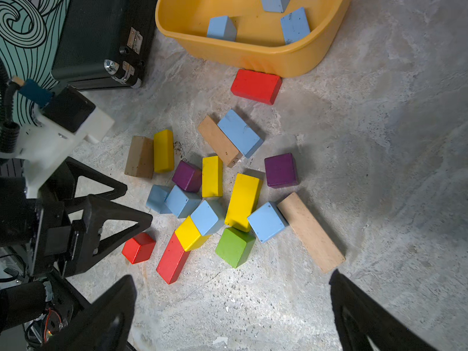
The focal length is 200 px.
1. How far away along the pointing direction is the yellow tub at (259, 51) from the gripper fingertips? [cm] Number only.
16.2
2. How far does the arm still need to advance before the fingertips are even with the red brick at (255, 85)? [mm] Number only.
208
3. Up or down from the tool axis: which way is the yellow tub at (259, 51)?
up
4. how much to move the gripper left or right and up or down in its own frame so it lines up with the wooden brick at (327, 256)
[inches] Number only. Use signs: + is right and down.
[3.7, 2.5]
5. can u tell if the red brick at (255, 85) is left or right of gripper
right
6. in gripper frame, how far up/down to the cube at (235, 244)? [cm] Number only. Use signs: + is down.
7.2
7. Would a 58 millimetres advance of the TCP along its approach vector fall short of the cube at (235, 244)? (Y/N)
Y
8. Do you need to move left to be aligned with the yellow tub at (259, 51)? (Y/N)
N
